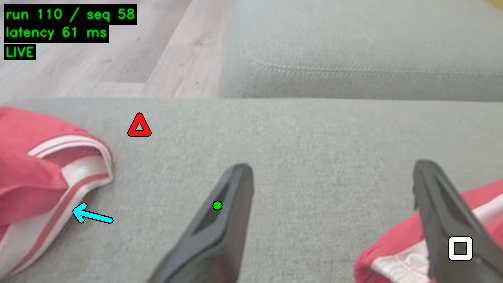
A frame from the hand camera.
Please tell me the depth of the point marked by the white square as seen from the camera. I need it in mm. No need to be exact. 72
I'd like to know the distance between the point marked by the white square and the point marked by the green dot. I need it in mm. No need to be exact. 52
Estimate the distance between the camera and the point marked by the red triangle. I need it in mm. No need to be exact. 350
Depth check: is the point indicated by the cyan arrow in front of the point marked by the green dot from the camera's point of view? no
